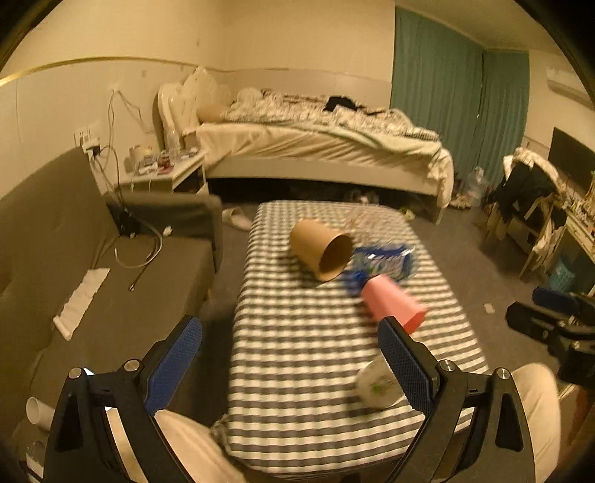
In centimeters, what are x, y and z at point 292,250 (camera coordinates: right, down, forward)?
(0.5, -0.6, 40.6)

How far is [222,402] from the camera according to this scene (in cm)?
61.6

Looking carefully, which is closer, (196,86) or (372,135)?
(372,135)

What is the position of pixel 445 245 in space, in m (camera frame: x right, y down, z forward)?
(1.128, -0.068, 1.371)

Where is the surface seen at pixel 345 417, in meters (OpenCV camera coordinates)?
(0.066, 0.190, 0.213)

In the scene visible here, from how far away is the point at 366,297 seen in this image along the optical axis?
13.01 inches

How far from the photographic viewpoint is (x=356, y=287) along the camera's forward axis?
1.235 feet

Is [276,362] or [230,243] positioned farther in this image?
[230,243]

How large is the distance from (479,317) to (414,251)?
1.009m

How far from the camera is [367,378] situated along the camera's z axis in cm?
22.1

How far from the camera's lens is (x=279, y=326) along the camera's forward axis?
313 millimetres

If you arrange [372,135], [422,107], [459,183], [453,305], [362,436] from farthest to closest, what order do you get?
[459,183] → [422,107] → [372,135] → [453,305] → [362,436]

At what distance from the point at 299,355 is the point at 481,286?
4.667 ft

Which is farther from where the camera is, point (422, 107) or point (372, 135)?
point (422, 107)

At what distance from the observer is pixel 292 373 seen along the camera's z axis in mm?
258

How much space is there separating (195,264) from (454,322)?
71.4 cm

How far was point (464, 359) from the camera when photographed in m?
0.254

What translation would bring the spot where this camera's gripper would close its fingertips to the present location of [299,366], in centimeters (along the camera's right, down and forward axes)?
(1.3, 10.7, 13.6)

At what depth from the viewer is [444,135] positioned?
7.718 feet

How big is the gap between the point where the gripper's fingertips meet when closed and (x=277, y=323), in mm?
197

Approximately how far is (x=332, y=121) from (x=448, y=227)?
1257 millimetres

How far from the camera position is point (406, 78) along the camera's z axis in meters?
1.980

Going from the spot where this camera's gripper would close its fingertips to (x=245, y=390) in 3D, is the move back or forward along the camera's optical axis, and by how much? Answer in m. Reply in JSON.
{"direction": "forward", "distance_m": 0.107}

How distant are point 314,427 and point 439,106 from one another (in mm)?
3555

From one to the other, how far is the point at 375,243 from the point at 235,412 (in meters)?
0.419

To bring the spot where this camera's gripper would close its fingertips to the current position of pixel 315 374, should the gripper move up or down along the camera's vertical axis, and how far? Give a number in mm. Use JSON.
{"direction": "down", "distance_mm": 116}

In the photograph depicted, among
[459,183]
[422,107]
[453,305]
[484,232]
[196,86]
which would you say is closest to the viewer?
[453,305]
